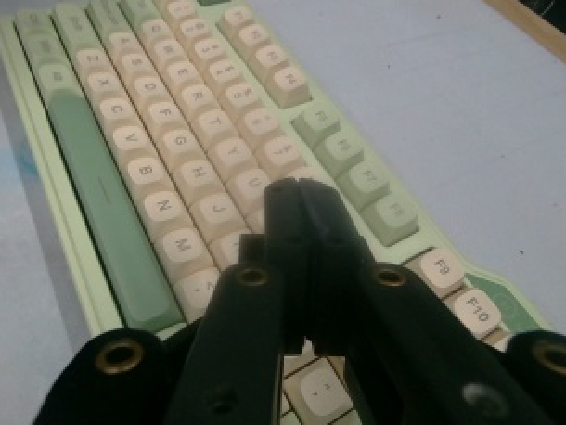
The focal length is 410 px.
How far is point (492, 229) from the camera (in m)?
0.221
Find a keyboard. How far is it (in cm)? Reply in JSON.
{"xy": [177, 110], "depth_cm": 18.7}
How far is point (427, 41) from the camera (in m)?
0.325
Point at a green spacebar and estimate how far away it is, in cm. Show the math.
Position in the image: (143, 296)
Opposite edges: (85, 220), (130, 201)
Apparent size = √((130 − 85)² + (220 − 201)²) = 49 px
True size ≈ 1.8 cm
Depth = focal length × true size ÷ apparent size = 410 × 1.8 ÷ 49 = 15.1 cm
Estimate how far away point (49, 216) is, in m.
0.178
